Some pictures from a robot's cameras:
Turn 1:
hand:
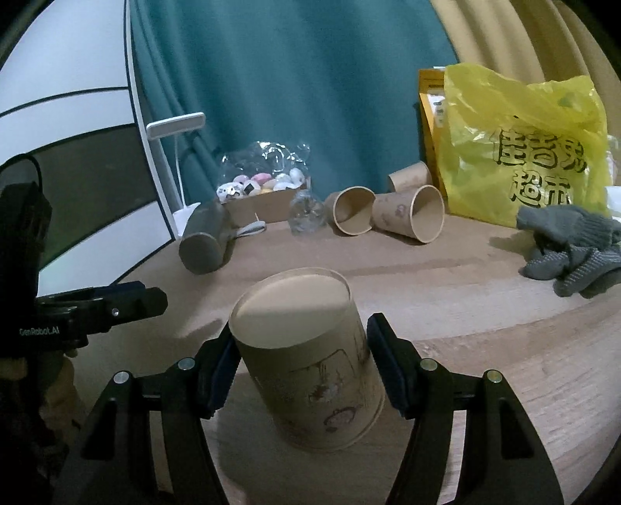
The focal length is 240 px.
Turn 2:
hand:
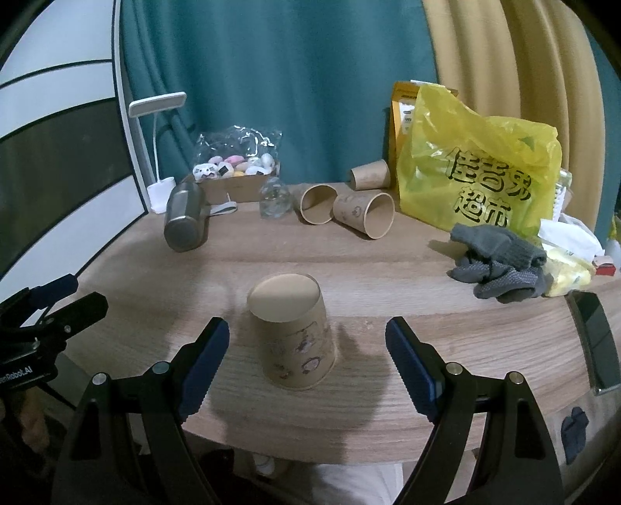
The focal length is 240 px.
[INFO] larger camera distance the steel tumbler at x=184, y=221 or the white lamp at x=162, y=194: white lamp
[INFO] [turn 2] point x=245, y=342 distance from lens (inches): 9
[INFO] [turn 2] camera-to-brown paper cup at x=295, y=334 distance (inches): 6
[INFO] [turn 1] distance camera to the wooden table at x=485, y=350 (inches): 5
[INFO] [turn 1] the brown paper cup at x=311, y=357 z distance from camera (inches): 3
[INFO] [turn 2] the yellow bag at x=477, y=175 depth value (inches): 12
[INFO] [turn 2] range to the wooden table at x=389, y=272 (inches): 12
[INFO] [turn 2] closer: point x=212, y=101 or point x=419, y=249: point x=419, y=249
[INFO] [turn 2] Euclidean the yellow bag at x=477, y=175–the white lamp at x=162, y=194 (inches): 29
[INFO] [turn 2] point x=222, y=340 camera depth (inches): 4
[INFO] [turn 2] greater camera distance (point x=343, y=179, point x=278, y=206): point x=343, y=179
